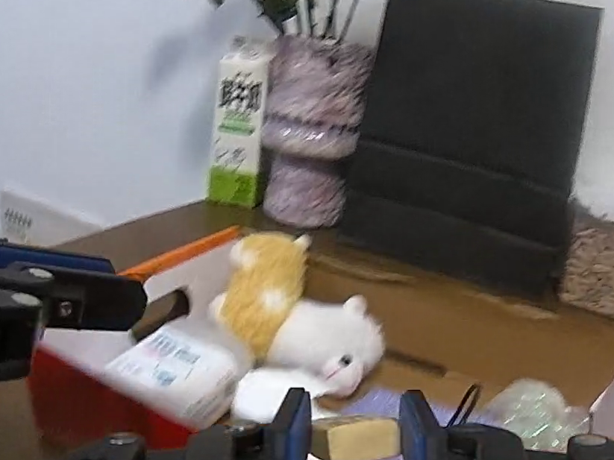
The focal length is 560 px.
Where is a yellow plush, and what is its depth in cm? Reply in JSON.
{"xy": [265, 289], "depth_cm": 37.5}
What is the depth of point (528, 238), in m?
0.586
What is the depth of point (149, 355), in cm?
30.5
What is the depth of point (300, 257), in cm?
40.8
